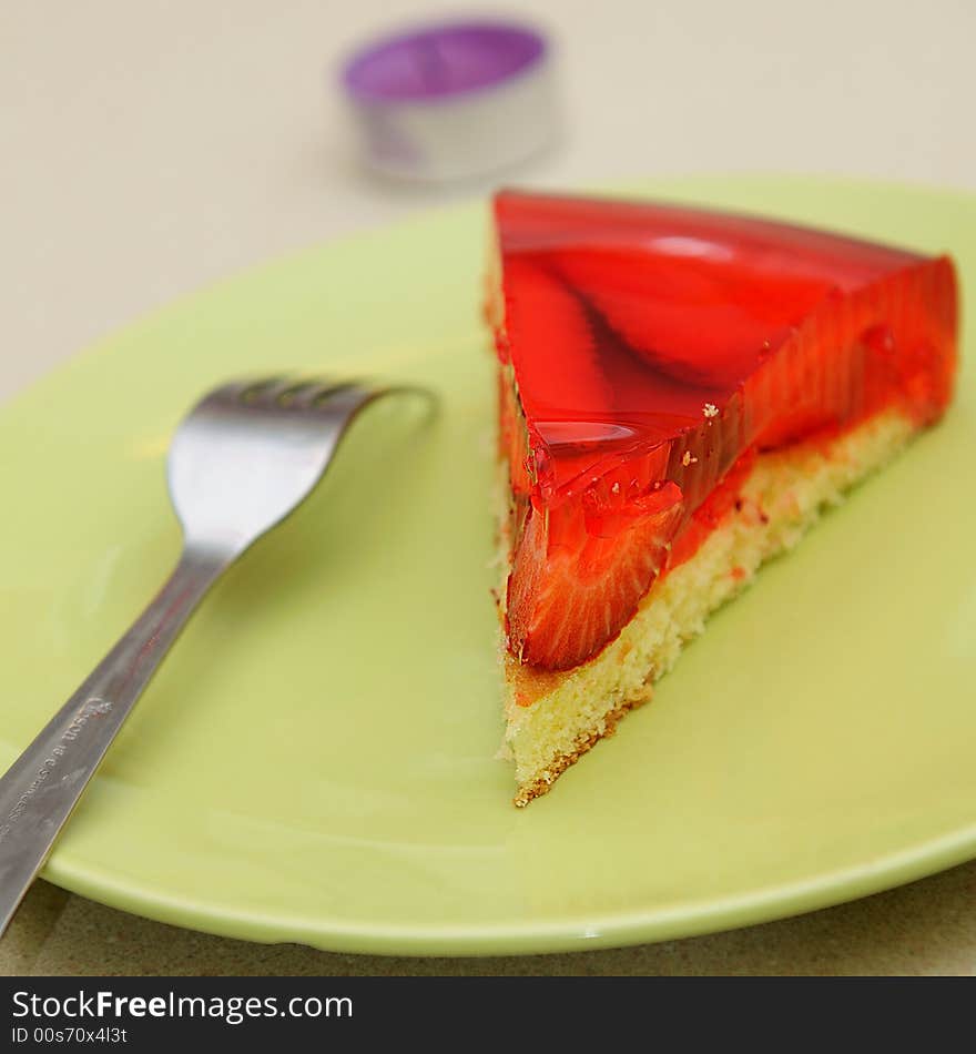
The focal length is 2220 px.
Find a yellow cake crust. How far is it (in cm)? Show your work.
Location: (682, 600)
Endpoints: (509, 757), (892, 411)
Apparent span = √((892 − 509)² + (757 − 411)²) = 516 px
True span ≈ 7.8 cm
Distance from the camera = focal length × true span / apparent span = 2220 × 7.8 / 516 = 33.6 cm
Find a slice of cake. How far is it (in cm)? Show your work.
Location: (679, 432)
Endpoints: (506, 742), (803, 227)
Apparent span = √((803 − 506)² + (742 − 227)²) = 595 px
True span ≈ 9.2 cm
Distance from the camera = focal length × true span / apparent span = 2220 × 9.2 / 595 = 34.3 cm
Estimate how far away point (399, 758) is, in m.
0.32
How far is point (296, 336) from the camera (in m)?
0.42
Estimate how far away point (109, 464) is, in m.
0.39
